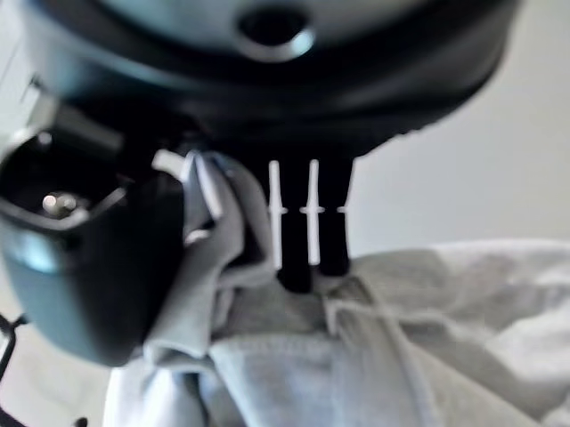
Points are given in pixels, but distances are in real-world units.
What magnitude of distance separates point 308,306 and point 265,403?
30 mm

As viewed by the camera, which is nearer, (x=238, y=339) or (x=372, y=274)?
(x=238, y=339)

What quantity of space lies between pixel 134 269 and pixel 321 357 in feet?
0.194

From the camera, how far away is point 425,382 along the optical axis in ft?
0.289

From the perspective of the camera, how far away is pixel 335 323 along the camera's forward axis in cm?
8.6

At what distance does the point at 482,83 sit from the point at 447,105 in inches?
0.44

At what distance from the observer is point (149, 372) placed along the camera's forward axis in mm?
94

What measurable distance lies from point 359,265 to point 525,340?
0.092 m

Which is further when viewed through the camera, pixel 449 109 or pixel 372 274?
pixel 372 274

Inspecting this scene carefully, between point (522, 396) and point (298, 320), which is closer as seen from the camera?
point (298, 320)

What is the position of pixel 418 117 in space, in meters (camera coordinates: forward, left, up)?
(0.068, -0.034, 0.027)

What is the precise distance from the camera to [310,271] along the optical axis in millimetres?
94

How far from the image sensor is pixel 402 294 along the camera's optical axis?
133mm

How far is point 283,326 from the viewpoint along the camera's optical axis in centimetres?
8.2

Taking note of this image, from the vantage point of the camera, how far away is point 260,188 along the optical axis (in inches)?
3.19

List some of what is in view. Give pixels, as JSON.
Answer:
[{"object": "cloth", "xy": [428, 311]}]

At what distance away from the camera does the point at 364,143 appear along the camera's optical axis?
0.252ft

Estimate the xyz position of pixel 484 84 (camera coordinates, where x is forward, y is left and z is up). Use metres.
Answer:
(0.070, -0.052, 0.036)
